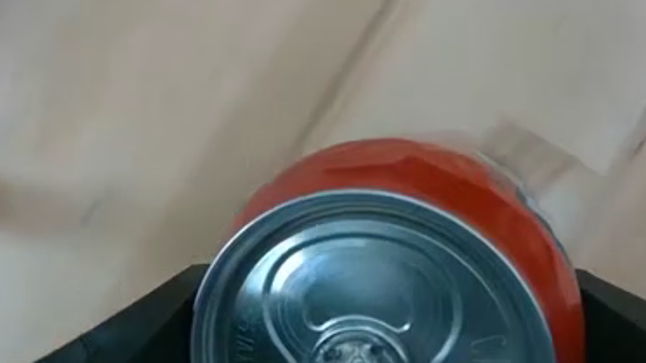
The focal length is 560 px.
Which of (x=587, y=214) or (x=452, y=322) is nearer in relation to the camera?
(x=452, y=322)

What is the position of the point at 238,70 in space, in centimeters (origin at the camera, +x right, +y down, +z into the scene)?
(-3.1, -4.0, 20.6)

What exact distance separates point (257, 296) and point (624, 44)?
17.2cm

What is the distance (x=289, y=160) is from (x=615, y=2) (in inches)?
5.02

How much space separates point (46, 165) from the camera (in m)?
0.210

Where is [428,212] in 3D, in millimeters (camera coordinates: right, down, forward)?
(14, 4, 76)

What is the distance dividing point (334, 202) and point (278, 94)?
131 millimetres

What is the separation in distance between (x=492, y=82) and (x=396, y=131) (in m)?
0.038

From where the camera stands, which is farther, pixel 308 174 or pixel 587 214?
pixel 587 214

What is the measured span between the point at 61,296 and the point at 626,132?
0.683ft

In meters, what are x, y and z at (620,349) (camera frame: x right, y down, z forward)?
(0.044, 0.025, 0.081)

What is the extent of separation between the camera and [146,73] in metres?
0.210

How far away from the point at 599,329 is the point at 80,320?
0.178 m

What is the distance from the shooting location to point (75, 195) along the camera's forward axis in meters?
0.208

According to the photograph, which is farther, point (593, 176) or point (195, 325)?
point (593, 176)

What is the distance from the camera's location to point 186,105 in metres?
0.207

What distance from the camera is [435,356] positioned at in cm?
7.8

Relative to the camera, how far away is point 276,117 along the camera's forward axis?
203 mm

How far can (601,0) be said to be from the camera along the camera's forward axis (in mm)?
196

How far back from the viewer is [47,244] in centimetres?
20.7

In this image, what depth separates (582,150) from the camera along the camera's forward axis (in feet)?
0.629
